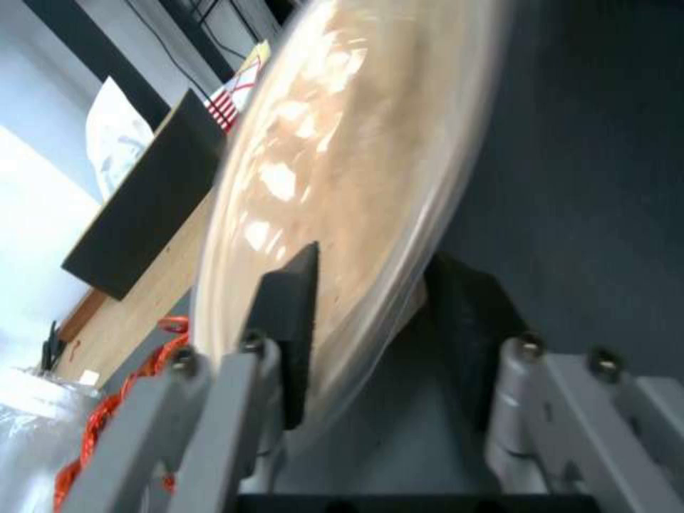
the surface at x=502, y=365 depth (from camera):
92 millimetres.
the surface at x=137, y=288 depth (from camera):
489 millimetres.
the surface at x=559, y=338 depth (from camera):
121 millimetres.
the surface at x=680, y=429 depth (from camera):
68 millimetres.
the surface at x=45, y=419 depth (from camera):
300 millimetres.
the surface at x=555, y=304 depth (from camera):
127 millimetres.
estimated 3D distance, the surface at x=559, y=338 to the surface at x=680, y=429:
54 millimetres.
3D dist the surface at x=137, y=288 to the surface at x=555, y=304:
519 millimetres.
